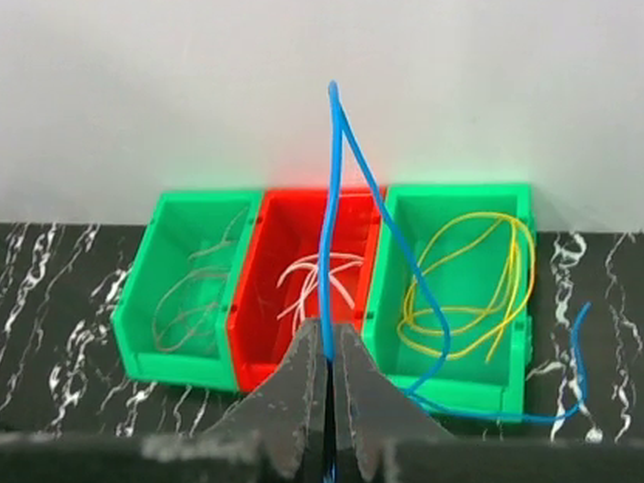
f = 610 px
> Distance of the spot at pixel column 589, row 276 relative to the spot at pixel column 618, row 0 (cm)? Roughly is fine.
25
> In this picture, how far from the camera is the spot at pixel column 90, row 81 (cm)? Roughly is fine.
50
> How far off is the spot at pixel column 318, row 137 from whoever took this picture (cm)? Roughly is fine.
50
> Could you estimate how far the spot at pixel column 618, row 0 is from the camera (cm)? Roughly is fine.
33
> Say which is nearer to the lens: the spot at pixel column 157, row 242 or the spot at pixel column 630, row 359.
spot at pixel column 630, row 359
> What distance is there between the spot at pixel column 318, row 137 and the spot at pixel column 157, row 242 (cm)? Roughly is fine.
21
